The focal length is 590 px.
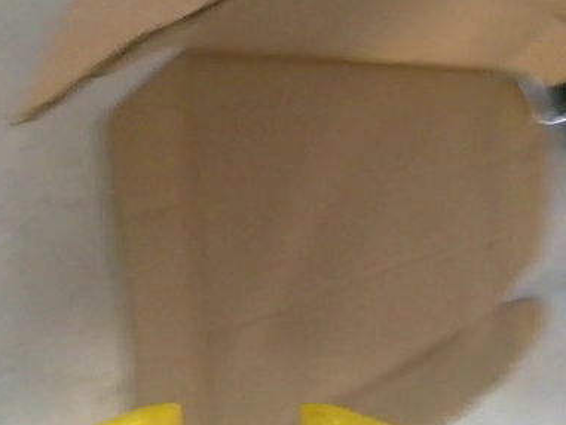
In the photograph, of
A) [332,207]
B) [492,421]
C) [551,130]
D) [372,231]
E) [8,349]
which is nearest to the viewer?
[8,349]

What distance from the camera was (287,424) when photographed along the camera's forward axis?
0.913ft

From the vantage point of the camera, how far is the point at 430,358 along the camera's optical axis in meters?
0.357

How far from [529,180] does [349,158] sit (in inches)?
7.63

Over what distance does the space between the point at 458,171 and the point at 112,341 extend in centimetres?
23.2

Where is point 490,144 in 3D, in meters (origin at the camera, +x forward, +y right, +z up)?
(0.394, 0.136, 0.044)

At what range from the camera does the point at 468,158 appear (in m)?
0.376

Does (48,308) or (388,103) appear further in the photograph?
(388,103)

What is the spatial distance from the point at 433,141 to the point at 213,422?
0.202 m

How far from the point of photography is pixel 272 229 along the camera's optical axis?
263 mm

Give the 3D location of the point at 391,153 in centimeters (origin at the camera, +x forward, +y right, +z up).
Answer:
(32.1, 5.8, 3.2)

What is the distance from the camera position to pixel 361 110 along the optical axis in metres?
0.303

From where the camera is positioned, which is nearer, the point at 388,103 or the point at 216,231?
the point at 216,231

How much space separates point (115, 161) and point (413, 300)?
7.37 inches

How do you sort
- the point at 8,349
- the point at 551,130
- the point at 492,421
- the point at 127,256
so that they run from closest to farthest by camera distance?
the point at 8,349
the point at 127,256
the point at 492,421
the point at 551,130

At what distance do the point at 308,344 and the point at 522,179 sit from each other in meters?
0.227

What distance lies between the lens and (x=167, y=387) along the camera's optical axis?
0.795 feet

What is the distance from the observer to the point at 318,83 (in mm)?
280

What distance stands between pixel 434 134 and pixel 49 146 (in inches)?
8.58

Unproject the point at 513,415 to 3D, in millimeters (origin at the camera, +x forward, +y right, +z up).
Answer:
(426, 163, -144)

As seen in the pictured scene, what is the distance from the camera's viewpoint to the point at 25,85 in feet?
0.753

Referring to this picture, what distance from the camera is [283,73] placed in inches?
10.49
